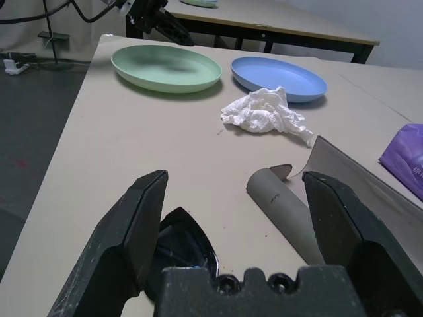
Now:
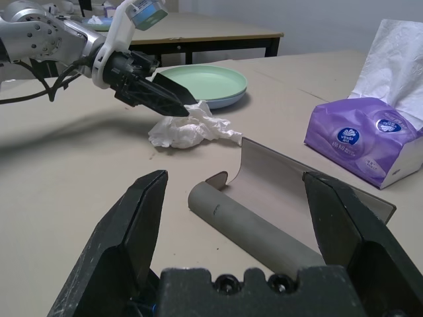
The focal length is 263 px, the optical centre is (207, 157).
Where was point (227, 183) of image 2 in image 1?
[288, 177]
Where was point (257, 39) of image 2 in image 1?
[347, 43]
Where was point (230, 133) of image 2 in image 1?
[301, 129]
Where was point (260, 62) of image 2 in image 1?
[345, 67]
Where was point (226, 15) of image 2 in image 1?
[319, 11]
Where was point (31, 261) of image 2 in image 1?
[101, 193]
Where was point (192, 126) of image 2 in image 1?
[266, 112]
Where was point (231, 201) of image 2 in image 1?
[292, 194]
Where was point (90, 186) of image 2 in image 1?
[160, 144]
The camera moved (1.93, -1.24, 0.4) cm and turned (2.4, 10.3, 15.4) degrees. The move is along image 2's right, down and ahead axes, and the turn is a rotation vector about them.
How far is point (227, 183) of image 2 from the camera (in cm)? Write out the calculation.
In image 1: (288, 177)
Lens distortion: small
Corrected for the turn = (288, 177) rotated by (-2.4, -10.3, -15.4) degrees = (243, 172)
Disparity in x = 243 - 227 = 16 px
Pixels from centre = 243 - 207 = 36 px
Depth = (focal length × move right - pixels from centre × move ahead) / disparity = (263 × 1.93 - 36 × 0.4) / 16 = (507.59 - 14.4) / 16 = 493.19 / 16 = 30.8 cm
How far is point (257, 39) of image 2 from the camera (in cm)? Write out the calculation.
In image 1: (347, 43)
Lens distortion: small
Corrected for the turn = (347, 43) rotated by (-2.4, -10.3, -15.4) degrees = (260, 38)
Disparity in x = 260 - 257 = 3 px, too small to triangulate
Depth ≈ 131.9 cm
